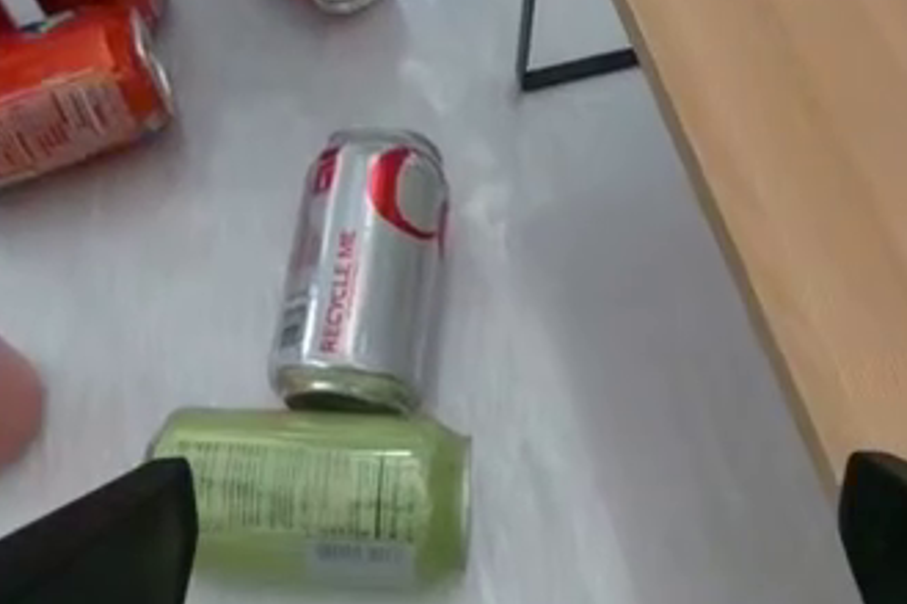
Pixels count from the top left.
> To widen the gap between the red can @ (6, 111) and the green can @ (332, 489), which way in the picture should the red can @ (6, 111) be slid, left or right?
Left.
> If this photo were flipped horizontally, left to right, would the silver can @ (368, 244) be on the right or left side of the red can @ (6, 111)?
Left.
